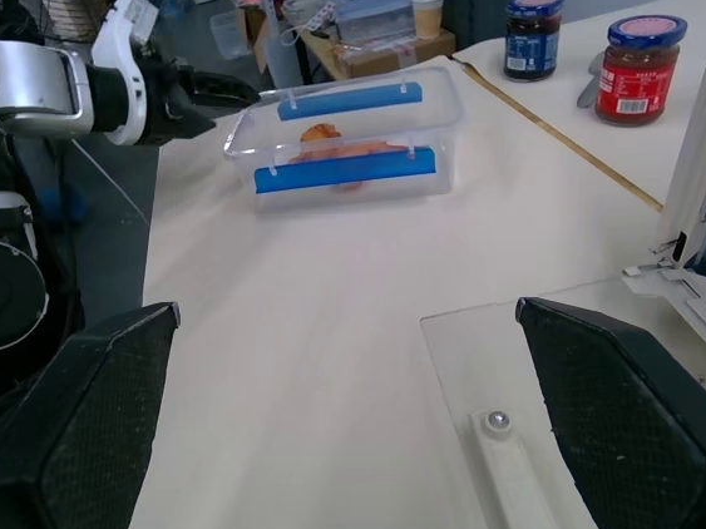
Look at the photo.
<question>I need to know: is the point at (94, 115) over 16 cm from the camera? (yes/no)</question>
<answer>yes</answer>
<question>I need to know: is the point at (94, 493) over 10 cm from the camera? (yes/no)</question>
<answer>no</answer>
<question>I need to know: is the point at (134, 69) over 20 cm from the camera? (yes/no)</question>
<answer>yes</answer>
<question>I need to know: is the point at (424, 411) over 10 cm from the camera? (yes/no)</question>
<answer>yes</answer>
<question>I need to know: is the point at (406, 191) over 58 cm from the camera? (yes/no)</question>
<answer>no</answer>
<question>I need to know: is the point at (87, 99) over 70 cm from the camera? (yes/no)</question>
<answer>no</answer>
